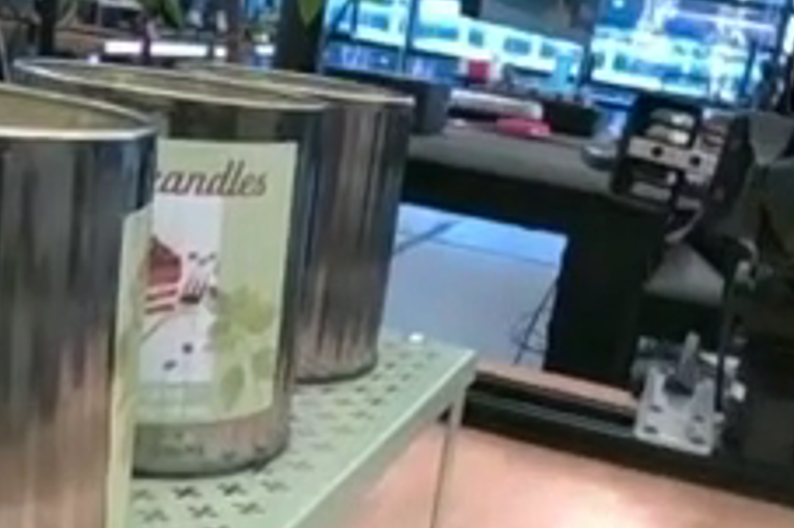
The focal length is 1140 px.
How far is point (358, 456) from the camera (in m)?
0.305
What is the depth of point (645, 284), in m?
1.065
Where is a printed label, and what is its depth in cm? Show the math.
Pixel: (218, 253)
Edges: (202, 422), (226, 144)
Size in pixels = sqrt((226 - 202)^2 + (422 - 144)^2) = 279 px
True size ≈ 6.5 cm
Distance from the camera = focal length * true size / size in pixels = 1140 * 6.5 / 279 = 26.6 cm
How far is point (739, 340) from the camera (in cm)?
71.5
